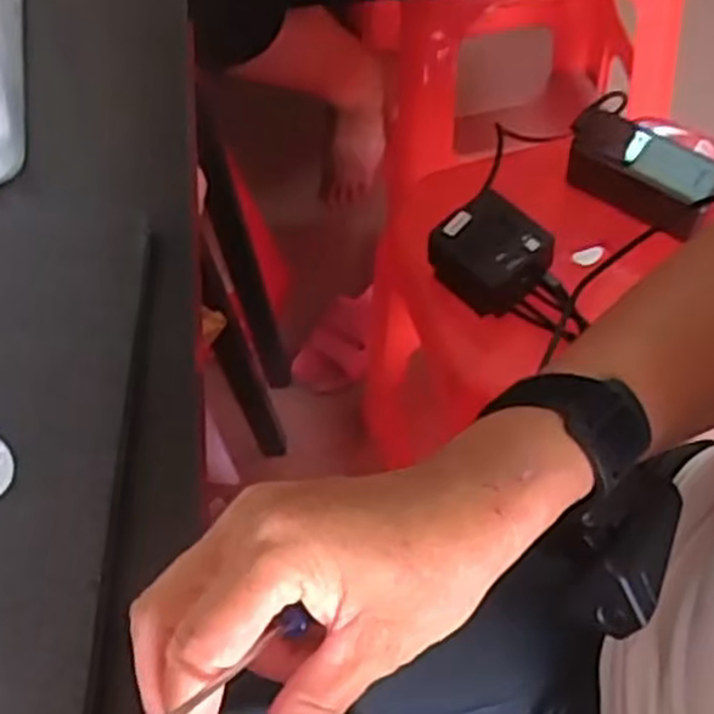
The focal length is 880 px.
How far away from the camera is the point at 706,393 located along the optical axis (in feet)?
1.153

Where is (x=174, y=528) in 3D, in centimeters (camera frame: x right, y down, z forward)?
(-7.6, 7.5, 37.9)

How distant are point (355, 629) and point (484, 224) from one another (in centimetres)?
50.2

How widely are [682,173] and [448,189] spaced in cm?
19.9

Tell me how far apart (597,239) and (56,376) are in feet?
1.667

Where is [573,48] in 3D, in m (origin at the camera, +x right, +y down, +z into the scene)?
(0.352, -0.486, 1.446)

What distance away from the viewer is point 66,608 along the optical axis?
335 millimetres

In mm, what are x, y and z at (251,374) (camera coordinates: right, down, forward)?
(-131, 27, 1159)

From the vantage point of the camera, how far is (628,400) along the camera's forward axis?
0.316 meters

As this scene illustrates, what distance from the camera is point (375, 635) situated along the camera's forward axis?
27.0 cm

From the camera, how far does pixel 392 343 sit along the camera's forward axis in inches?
44.50

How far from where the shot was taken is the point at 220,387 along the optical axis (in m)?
1.117

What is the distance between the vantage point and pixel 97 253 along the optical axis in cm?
42.0

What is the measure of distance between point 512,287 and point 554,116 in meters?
0.917

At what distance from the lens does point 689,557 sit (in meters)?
0.382

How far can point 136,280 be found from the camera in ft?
1.364
